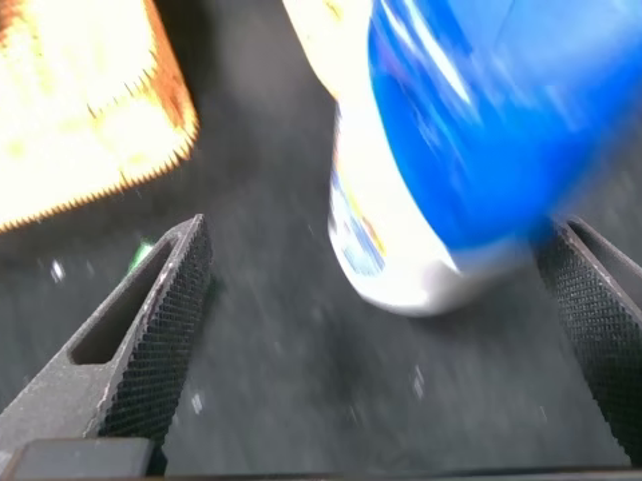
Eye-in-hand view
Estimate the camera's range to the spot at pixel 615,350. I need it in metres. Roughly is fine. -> The depth is 0.08 metres.
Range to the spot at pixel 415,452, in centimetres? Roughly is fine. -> I'd estimate 19 centimetres.
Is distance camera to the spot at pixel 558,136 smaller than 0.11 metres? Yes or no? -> Yes
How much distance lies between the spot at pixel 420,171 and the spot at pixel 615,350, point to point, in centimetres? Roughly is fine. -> Looks like 5 centimetres.
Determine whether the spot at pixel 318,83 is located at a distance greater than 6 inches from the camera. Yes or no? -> Yes
